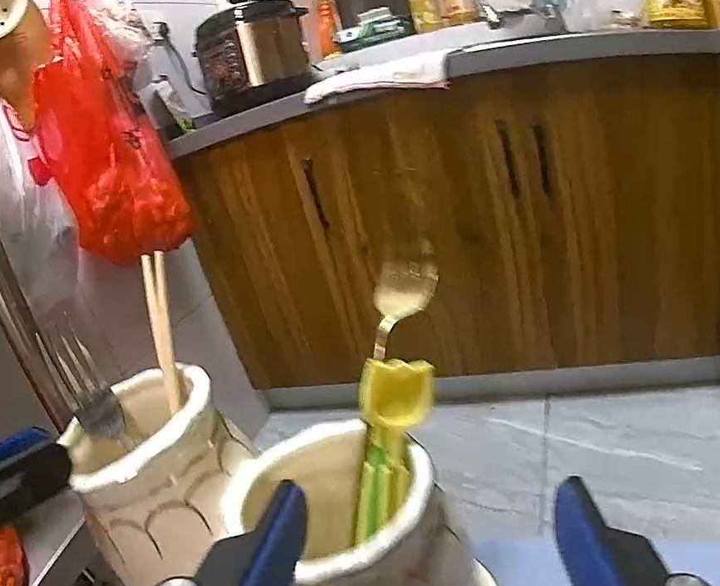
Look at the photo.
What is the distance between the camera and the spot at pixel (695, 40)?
Around 687 millimeters.

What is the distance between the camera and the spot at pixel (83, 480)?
Around 166 millimeters.

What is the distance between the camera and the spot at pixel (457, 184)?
Around 981 millimeters.

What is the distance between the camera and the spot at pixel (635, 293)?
Around 953 millimeters.

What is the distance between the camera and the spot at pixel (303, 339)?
Around 1271 millimeters.

